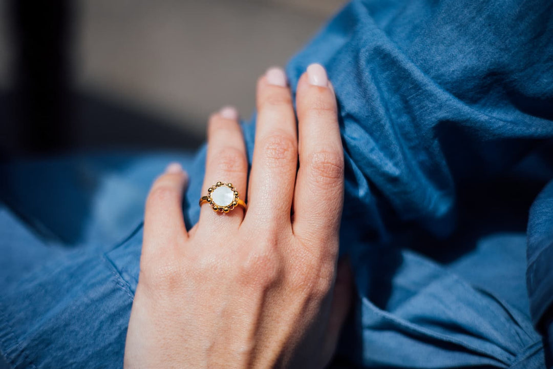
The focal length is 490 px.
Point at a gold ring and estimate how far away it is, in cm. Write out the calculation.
Location: (222, 197)
Endpoints: (202, 196), (247, 205)
Span in the image = sqrt((247 - 202)^2 + (205 - 196)^2) = 46 px
Real span ≈ 2.0 cm
Distance = focal length * real span / span in the image = 490 * 2.0 / 46 = 21.3 cm
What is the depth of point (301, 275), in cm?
20.3
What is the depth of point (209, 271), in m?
0.20
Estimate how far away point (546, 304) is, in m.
0.18
